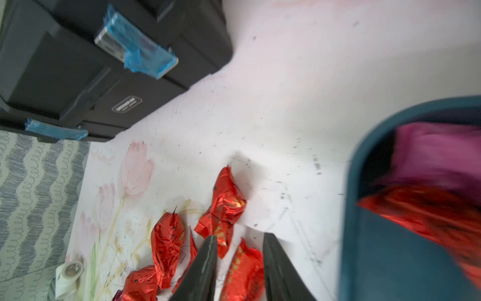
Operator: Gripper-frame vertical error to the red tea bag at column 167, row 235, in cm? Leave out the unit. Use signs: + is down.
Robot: 11.9
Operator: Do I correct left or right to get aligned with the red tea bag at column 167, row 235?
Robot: left
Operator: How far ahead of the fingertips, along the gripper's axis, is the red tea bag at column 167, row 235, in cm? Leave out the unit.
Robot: 9.6
